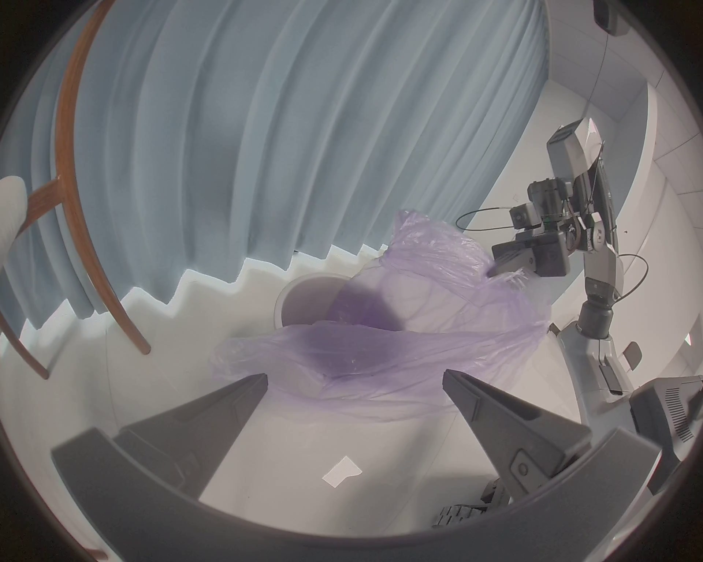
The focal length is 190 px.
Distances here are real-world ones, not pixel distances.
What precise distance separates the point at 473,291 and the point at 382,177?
0.671 meters

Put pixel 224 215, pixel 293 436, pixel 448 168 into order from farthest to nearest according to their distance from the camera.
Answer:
pixel 448 168, pixel 224 215, pixel 293 436

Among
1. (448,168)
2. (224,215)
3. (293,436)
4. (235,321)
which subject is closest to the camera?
(293,436)

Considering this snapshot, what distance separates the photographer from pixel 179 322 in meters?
0.371

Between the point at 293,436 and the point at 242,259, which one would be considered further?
the point at 242,259

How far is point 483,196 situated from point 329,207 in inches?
85.10

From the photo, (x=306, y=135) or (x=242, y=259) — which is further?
(x=242, y=259)

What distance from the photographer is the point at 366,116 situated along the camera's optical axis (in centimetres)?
44.6

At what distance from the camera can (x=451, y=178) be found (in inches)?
41.29

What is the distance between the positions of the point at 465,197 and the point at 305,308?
174.0cm

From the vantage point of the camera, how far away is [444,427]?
0.436 m

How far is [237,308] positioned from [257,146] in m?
0.425

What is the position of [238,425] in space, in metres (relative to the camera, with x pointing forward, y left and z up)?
(0.062, 0.048, -0.062)

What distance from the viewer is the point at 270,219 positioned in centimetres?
52.4

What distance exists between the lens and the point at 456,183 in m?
1.149

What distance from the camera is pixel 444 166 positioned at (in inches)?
35.43

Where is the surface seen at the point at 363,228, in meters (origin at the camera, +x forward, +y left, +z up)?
(0.818, -0.055, 0.236)

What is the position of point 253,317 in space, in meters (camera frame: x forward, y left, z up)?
(0.487, 0.270, -0.098)

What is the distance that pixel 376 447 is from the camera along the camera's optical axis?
348mm

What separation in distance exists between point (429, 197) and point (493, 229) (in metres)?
1.667

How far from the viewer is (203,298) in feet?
1.477

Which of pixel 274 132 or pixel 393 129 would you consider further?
pixel 393 129

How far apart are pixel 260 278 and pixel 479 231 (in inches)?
102.17
